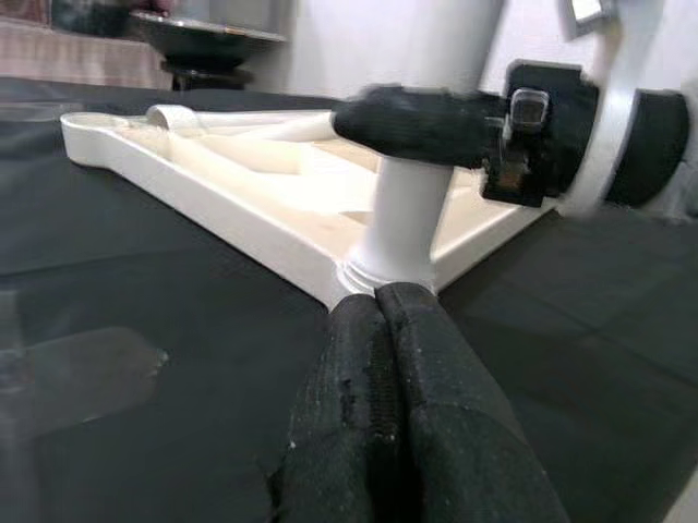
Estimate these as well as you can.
Looking at the point at (399, 254) and the point at (291, 265), what sits nearer the lens is the point at (399, 254).
Looking at the point at (624, 83) and the point at (69, 495), what sits nearer the lens is the point at (69, 495).
Looking at the point at (666, 406) and the point at (348, 381), what sits nearer the lens is the point at (348, 381).
Seen from the camera, the point at (118, 388) lies at a depth of 17.9 centimetres.
The Euclidean distance from the point at (399, 254) to the point at (118, 388) measures 14.0 centimetres.
In the real scene, the point at (69, 495) and the point at (291, 265) are separated by 15.8 centimetres, point to point.
The point at (348, 381) lies at a distance from the point at (666, 406) of about 26.4 centimetres.
